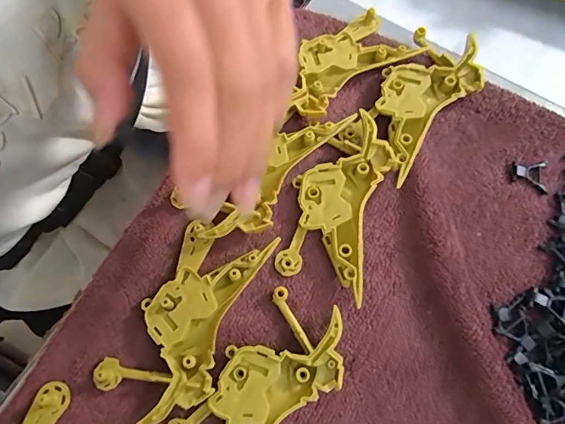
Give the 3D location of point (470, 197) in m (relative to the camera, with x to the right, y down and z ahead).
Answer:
(0.107, -0.008, 0.236)

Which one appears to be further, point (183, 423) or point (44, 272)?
point (44, 272)

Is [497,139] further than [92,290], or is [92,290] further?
[497,139]

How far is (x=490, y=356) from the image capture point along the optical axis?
7.63 inches

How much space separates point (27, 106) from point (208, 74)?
0.15 meters

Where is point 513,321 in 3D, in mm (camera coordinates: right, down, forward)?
(118, 56, 209)

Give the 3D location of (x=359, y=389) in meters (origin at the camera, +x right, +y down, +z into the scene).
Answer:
(0.038, 0.089, 0.198)

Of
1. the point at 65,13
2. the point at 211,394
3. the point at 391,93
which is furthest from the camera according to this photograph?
the point at 391,93

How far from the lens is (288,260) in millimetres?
214

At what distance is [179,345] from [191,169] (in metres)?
0.10

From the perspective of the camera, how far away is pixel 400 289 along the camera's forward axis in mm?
216

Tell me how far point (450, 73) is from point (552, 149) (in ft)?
0.24

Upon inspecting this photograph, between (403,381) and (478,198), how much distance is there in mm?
111

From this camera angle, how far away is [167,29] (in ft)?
0.42

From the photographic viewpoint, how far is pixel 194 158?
0.13 m

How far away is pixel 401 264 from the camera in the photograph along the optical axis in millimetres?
221

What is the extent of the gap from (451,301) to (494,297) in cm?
2.9

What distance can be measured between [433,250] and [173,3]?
167 mm

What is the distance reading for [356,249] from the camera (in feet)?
0.69

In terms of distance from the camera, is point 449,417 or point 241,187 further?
point 449,417

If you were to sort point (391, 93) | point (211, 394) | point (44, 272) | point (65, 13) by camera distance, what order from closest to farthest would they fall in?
1. point (211, 394)
2. point (65, 13)
3. point (391, 93)
4. point (44, 272)

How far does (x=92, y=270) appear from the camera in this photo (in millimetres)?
342

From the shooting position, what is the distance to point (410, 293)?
216 mm
